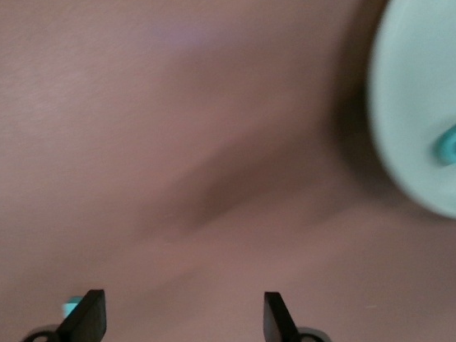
**If only the left half of the picture were kept, would the part of the green plate at (x=416, y=95) be cropped out?**
yes

**Which half of the picture would contain the teal letter, right or left, after a flip that keeps the top and bottom edges where they are?**
left

